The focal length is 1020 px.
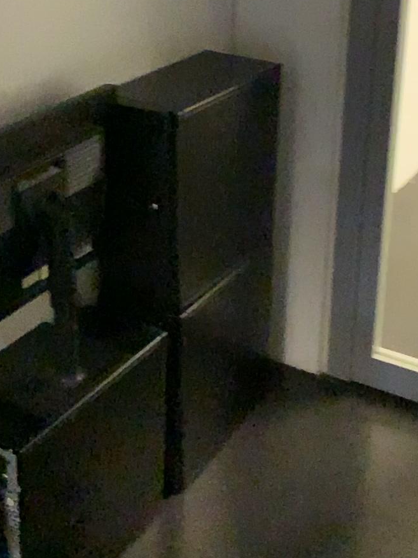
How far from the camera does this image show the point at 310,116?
250 cm

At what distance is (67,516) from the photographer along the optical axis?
2.05 m

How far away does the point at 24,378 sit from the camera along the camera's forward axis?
1967 mm

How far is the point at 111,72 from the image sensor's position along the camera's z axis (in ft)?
6.96

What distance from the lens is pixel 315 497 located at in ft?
7.91

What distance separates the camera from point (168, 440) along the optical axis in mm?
2277

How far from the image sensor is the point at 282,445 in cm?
258

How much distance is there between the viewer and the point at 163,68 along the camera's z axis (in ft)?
7.55

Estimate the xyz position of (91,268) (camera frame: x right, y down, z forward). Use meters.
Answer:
(-0.23, -0.02, 1.99)

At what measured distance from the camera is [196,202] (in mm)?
2284
